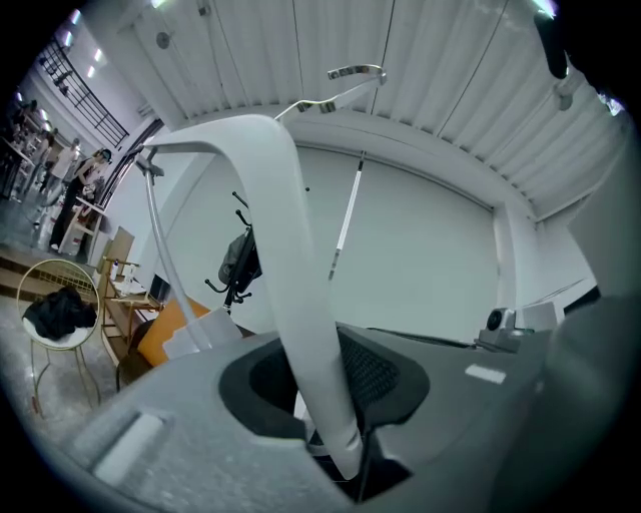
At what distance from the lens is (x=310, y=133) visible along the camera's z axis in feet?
4.510

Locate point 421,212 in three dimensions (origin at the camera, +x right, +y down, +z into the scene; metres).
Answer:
(0.951, -0.403, 1.259)

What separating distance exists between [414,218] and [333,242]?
79.9 centimetres

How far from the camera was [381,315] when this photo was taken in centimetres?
103.0

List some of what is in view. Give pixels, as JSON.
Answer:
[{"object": "hanger", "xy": [243, 263]}]

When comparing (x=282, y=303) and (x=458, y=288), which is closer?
(x=282, y=303)

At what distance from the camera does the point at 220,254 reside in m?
1.160

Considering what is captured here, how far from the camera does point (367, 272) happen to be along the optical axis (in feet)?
3.648

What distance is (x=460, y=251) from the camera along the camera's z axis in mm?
1169

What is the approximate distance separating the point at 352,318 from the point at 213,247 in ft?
4.229

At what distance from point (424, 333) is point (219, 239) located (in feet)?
6.209

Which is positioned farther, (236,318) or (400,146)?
(400,146)

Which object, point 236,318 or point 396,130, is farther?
point 396,130

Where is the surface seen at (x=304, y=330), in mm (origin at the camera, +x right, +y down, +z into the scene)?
(-8, 39, 73)

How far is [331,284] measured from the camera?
3.570 feet

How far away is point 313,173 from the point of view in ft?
4.453

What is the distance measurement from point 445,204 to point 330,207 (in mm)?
1247

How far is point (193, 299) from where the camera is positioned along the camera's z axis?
3.472ft
